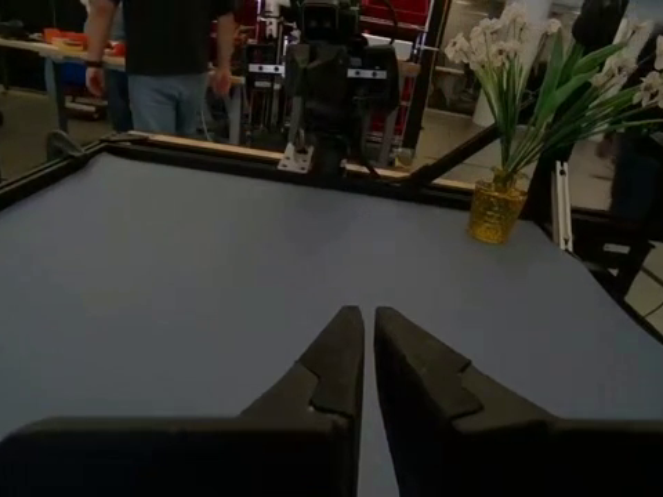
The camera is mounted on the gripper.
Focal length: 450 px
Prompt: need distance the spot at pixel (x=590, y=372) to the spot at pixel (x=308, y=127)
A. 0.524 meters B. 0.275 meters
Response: A

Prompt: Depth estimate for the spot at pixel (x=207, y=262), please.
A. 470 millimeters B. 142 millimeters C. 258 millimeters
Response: A

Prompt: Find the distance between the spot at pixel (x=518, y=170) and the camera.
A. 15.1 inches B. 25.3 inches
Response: B

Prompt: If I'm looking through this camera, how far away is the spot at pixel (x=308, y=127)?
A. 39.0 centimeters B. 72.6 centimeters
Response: B

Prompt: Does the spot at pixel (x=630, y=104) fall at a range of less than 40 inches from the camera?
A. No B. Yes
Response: B

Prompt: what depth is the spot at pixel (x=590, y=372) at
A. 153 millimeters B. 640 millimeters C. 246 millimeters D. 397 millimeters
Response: D

